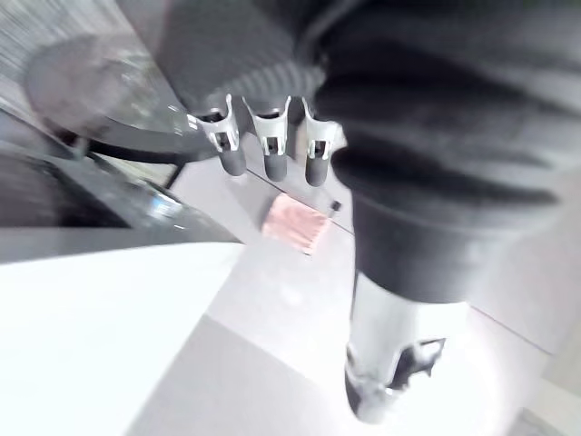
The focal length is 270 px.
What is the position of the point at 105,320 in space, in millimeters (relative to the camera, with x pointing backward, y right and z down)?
(-127, -88, 43)

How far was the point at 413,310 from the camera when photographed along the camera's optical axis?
0.261 feet

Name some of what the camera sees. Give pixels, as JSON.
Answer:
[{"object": "round glass door", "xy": [100, 91]}]

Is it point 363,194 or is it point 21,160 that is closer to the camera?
point 363,194

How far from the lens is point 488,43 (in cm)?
4.2

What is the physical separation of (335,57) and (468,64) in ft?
0.079

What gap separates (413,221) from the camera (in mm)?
65

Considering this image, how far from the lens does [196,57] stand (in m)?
0.070

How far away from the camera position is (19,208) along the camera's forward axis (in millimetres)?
82

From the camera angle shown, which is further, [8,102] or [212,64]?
[8,102]

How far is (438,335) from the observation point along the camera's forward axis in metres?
0.084

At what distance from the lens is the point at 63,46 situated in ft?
0.622

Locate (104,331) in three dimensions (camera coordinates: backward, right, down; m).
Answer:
(-0.133, -0.093, 0.050)

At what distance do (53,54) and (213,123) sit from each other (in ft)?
0.492

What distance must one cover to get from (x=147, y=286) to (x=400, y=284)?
130mm

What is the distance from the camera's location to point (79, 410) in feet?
0.552

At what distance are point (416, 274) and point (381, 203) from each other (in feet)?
0.071

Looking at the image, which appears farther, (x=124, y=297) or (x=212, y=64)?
(x=124, y=297)
